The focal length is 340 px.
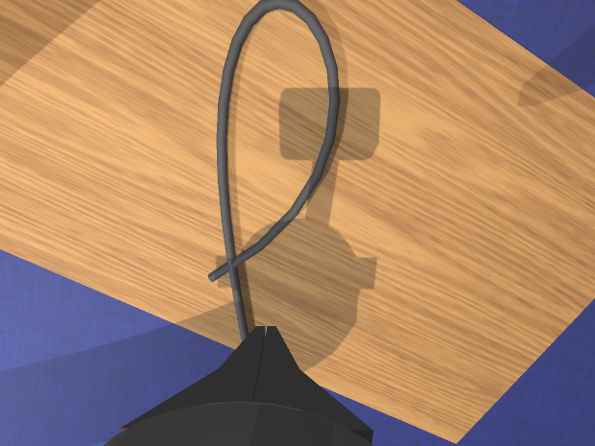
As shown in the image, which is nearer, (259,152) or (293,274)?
(259,152)

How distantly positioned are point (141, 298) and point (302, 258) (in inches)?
5.25

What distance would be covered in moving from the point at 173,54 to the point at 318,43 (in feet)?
0.301

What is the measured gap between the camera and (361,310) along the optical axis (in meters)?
0.282

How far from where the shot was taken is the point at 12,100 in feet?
0.733

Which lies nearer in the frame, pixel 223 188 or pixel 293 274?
pixel 223 188

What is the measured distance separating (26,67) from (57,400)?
278mm

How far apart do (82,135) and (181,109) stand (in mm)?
71

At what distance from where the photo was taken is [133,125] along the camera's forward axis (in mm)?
230

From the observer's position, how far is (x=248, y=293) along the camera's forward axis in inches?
10.81

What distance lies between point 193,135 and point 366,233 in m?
0.142

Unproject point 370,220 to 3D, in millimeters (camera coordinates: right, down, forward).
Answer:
(55, -2, 256)

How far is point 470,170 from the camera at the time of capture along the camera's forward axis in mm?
244

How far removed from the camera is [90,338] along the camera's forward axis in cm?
28.8

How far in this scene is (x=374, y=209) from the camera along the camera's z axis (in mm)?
253

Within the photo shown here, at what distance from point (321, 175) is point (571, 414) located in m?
0.334

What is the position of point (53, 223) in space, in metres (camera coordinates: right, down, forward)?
(-0.179, 0.000, 0.252)

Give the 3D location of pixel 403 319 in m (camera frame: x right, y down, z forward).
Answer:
(0.088, 0.081, 0.286)

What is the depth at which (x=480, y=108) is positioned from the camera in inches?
9.06

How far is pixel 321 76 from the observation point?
8.73 inches
